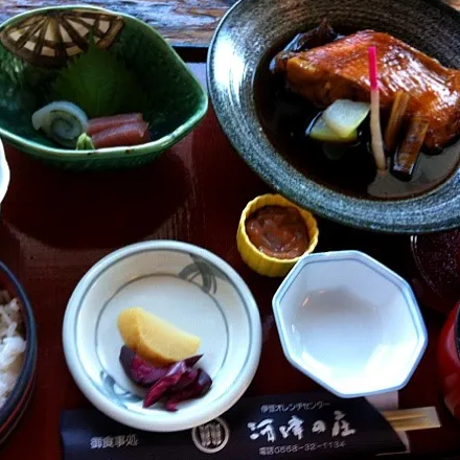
Query: Would the glazed fish fillet be more than 50 cm from the camera in this shot? (yes/no)
Result: Yes
Query: Depth to the yellow ceramic cup, please. I need it in centimeters.
Result: 63.3 cm
Query: Which one is more in the foreground, the small white dish at (178, 303) or the black ceramic plate at (401, 22)?
Result: The small white dish
Query: How much distance separates the camera from the surface at (213, 169)? I need it in centimeters.
Result: 69.6 cm
Query: What is the direct line distance between the white hexagonal dish at (349, 323) and the glazed fish fillet at (394, 76)? I need it in centimeters.
Result: 18.8 cm
